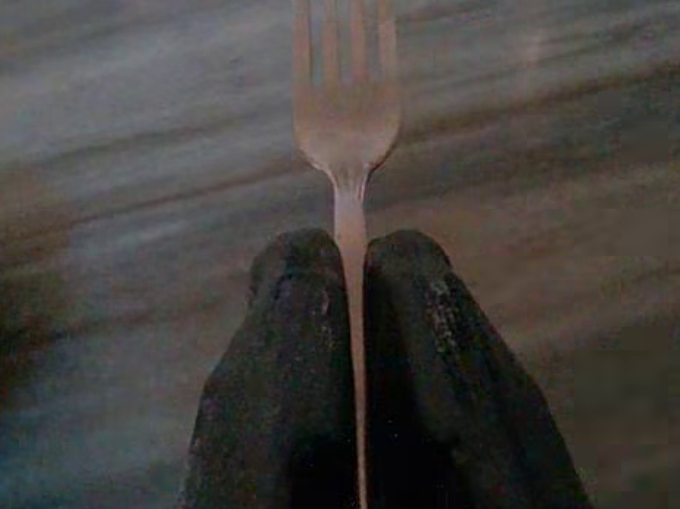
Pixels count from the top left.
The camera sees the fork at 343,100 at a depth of 13.5 cm.
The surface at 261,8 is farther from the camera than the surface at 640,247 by 12.5 cm.
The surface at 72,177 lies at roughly 18.9 cm from the camera.
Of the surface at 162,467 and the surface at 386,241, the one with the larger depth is the surface at 162,467.
